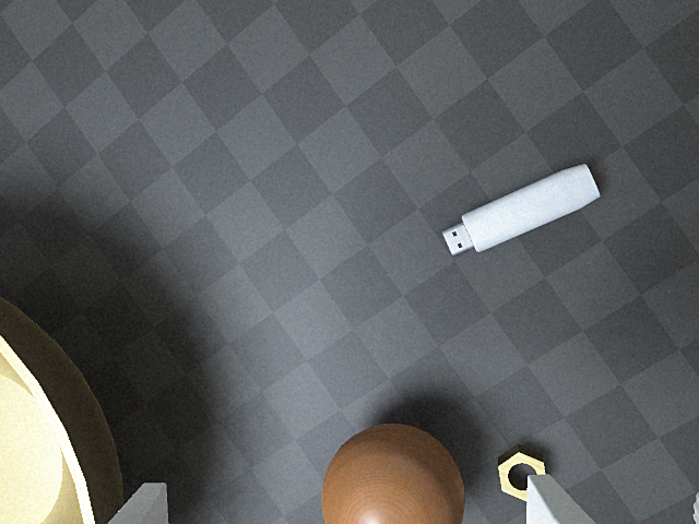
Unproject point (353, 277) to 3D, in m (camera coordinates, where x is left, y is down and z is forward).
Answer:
(-0.001, 0.005, 0.196)

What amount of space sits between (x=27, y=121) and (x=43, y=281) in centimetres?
5.3

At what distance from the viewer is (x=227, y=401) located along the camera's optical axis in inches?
8.26

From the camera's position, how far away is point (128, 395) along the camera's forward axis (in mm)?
218

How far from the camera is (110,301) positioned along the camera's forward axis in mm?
215

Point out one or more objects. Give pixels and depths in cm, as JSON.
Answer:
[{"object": "ball", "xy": [392, 479], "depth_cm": 16.3}, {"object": "nut", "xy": [512, 460], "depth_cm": 18.4}, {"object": "plug", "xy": [522, 211], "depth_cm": 17.6}]

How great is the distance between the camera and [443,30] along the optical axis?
182 mm

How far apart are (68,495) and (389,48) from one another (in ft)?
0.591

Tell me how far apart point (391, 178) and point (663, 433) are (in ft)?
0.350

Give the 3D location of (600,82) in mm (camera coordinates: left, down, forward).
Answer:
(-68, -49, 174)

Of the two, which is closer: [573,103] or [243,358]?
[573,103]

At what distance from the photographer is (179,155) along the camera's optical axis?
0.204 m

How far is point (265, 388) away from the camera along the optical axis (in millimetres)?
206

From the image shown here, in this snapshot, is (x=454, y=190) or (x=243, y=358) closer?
(x=454, y=190)

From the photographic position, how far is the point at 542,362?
186 mm

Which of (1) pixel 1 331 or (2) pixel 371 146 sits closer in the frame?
(1) pixel 1 331

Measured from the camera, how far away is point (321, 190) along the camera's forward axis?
0.195 meters

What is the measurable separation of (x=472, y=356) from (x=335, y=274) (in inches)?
1.88
